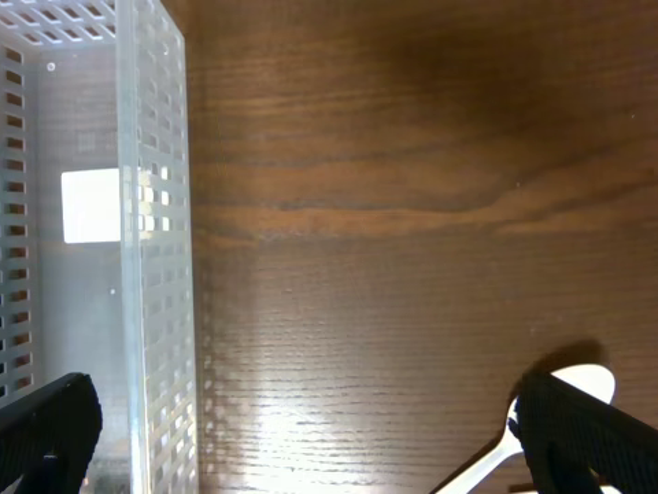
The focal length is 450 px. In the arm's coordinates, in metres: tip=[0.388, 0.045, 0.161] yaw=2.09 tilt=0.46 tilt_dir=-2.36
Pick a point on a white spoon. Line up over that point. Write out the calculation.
White spoon: pixel (591, 378)
Where the gripper would land: (336, 307)
Error right in the picture ≈ 0.137 m
Error up in the picture ≈ -0.033 m
Picture right, in the arm's axes = (cos(yaw), sin(yaw)) = (cos(2.09), sin(2.09)) = (-0.496, 0.868)
Picture up, in the arm's axes = (-sin(yaw), cos(yaw)) = (-0.868, -0.496)
Move = error right × picture right + error up × picture up = 0.137 × (-0.496, 0.868) + (-0.033) × (-0.868, -0.496) = (-0.039, 0.135) m
Target = tip + move = (0.388, 0.045) + (-0.039, 0.135) = (0.349, 0.180) m
Length of the move = √((-0.039)² + 0.135²) = 0.141 m
Lined up already (within 0.02 m)? 0.141 ≥ 0.02, so no
